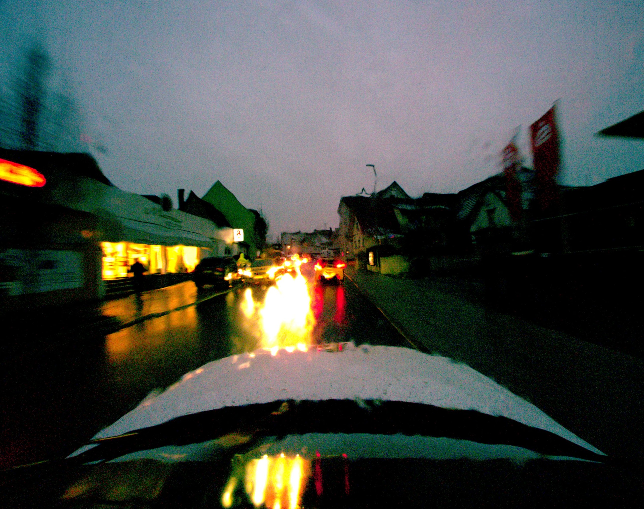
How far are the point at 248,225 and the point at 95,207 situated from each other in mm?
28743

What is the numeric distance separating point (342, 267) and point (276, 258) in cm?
484

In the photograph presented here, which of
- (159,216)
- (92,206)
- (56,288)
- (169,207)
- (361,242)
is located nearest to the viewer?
(56,288)

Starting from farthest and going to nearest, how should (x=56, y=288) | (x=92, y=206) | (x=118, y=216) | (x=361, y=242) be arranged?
(x=361, y=242)
(x=118, y=216)
(x=92, y=206)
(x=56, y=288)

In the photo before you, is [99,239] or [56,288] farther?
[99,239]

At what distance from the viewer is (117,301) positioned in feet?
31.0

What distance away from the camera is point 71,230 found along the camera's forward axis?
934 centimetres

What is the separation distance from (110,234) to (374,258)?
15.4 meters

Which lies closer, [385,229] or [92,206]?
[92,206]

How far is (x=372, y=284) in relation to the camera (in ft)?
39.1

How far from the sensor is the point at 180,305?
27.3 ft

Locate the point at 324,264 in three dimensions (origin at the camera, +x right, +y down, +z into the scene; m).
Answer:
(-0.14, 0.61, 13.26)

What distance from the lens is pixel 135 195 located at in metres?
12.5

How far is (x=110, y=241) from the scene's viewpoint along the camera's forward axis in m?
10.6

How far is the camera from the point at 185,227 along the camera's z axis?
1719 centimetres

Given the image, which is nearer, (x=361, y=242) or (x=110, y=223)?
(x=110, y=223)

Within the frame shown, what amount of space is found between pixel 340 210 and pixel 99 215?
139 ft

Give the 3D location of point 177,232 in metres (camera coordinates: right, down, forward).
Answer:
(-9.14, -1.23, 14.73)

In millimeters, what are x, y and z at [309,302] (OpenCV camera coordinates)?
(-570, 1593, 7890)

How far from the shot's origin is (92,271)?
10.1 metres

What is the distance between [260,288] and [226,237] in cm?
1264

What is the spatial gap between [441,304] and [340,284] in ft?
22.5

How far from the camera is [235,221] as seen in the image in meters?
38.3
